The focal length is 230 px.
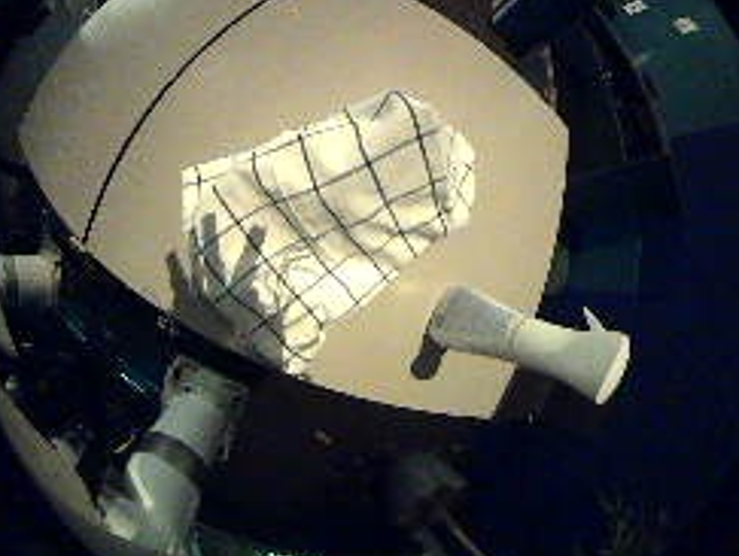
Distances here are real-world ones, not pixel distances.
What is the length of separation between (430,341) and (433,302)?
6.5cm

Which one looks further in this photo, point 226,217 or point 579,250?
point 579,250

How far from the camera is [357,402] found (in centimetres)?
124.2

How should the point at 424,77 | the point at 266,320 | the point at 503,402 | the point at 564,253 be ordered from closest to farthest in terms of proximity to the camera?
the point at 266,320 < the point at 424,77 < the point at 503,402 < the point at 564,253

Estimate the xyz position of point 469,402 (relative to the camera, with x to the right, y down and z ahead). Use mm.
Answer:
(191, 247, 398)

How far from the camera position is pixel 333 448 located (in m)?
1.226

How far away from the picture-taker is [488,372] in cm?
40.3

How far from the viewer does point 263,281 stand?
0.253 m

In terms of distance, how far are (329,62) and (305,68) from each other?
4.4cm

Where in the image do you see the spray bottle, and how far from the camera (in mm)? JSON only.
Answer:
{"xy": [524, 341], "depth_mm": 196}

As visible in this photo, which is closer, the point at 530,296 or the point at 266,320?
the point at 266,320

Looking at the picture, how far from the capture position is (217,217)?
224mm

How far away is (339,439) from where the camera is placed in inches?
48.58

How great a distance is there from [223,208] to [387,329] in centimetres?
27.2

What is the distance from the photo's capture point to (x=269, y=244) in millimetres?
259

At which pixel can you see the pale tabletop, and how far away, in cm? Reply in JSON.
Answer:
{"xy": [199, 95], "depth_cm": 23.2}

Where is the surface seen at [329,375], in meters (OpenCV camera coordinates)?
(-0.058, 0.143, 0.325)

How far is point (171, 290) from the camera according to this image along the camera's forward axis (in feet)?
0.837

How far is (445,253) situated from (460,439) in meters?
1.775
